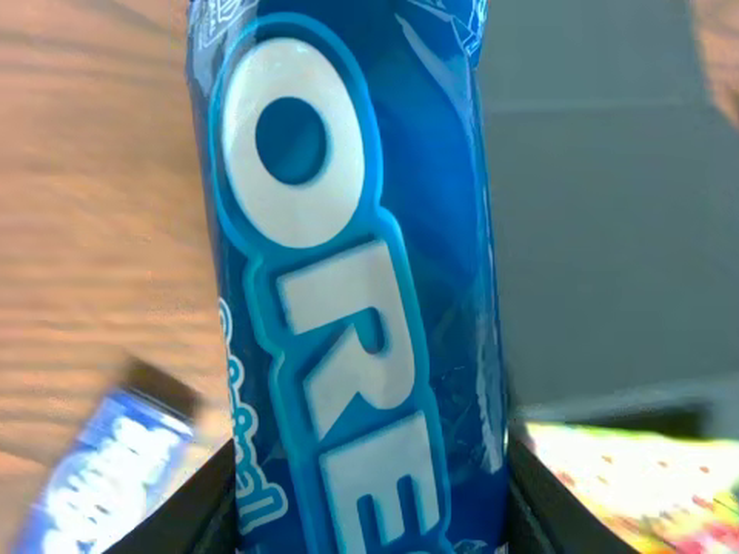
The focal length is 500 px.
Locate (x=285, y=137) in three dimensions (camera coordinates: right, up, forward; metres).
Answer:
(-0.012, 0.019, 0.069)

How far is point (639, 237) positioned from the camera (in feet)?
0.796

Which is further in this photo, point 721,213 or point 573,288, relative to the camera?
point 721,213

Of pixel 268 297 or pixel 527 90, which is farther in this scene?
pixel 527 90

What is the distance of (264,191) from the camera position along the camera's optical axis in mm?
69

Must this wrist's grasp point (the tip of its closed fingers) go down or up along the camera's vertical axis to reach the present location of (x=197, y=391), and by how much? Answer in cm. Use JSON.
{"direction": "down", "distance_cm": 2.2}

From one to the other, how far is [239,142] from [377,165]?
0.020m

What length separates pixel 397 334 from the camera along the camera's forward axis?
0.069 m

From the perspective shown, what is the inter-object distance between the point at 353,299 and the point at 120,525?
203 mm

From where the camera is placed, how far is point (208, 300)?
0.252 m

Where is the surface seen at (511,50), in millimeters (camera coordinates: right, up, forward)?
(86, 138, 302)

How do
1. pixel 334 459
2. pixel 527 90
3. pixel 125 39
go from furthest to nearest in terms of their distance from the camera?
pixel 527 90
pixel 125 39
pixel 334 459

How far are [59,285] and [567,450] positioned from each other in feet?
0.858

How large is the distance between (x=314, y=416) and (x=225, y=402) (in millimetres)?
194

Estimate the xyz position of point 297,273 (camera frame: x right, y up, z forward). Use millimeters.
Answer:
(-10, 1, 68)

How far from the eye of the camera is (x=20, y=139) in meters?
0.250

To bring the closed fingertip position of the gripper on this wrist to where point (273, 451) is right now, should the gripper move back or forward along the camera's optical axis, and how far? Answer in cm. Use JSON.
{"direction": "back", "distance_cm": 2.6}

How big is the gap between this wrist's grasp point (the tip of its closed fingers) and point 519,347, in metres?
0.121

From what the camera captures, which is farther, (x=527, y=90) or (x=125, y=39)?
(x=527, y=90)

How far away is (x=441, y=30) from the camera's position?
2.85 inches

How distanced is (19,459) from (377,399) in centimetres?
23.6

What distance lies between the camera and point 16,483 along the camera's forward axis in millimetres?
226

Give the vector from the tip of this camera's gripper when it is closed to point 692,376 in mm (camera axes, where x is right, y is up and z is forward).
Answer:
(132, -7, 107)

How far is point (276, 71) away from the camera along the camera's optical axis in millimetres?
69

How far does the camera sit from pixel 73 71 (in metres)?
0.260

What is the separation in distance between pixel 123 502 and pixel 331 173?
8.11 inches

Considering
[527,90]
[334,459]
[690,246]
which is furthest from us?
[527,90]
